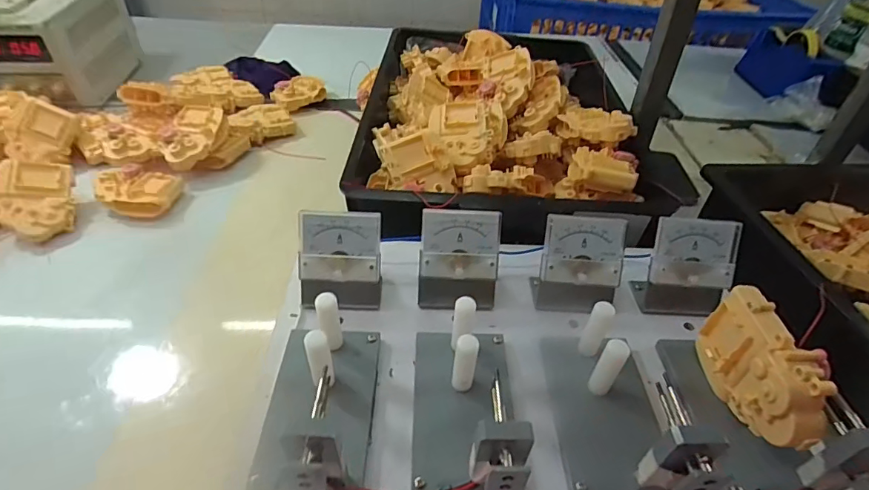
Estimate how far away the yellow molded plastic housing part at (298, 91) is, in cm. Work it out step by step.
Endpoints: (271, 100), (324, 82)
Real size ~ 9.7 cm
Size in the image = sqrt((324 - 271)**2 + (100 - 82)**2) = 56 px
Focal length ~ 460 px
Distance from the camera = focal length * real size / size in the image = 460 * 9.7 / 56 = 79.7 cm
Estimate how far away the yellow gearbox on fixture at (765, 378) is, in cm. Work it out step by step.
Endpoints: (706, 318), (825, 433)
Real size ~ 10.8 cm
Size in the image = sqrt((825 - 706)**2 + (433 - 318)**2) = 165 px
Distance from the camera = focal length * real size / size in the image = 460 * 10.8 / 165 = 30.1 cm
